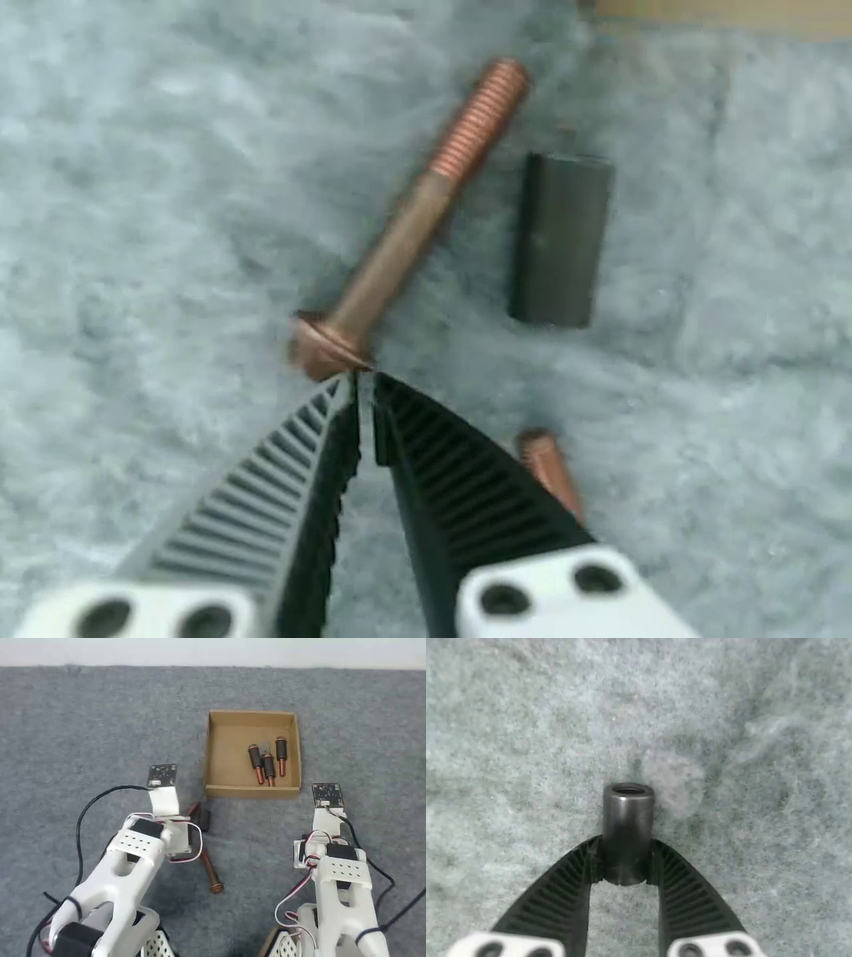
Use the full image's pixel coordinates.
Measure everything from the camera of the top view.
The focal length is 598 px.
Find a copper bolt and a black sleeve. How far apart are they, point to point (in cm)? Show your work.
Copper bolt: pixel (407, 226), depth ≈ 12.9 cm
Black sleeve: pixel (559, 239), depth ≈ 12.9 cm
Gap across the image ≈ 3.3 cm
Depth gap = 12.9 - 12.9 = 0.0 cm
Distance = √(gap across the image² + depth gap²) = √(3.3² + 0.0²) = 3.3 cm
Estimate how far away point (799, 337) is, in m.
0.149
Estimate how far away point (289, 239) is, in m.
0.134
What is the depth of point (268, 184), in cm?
13.2
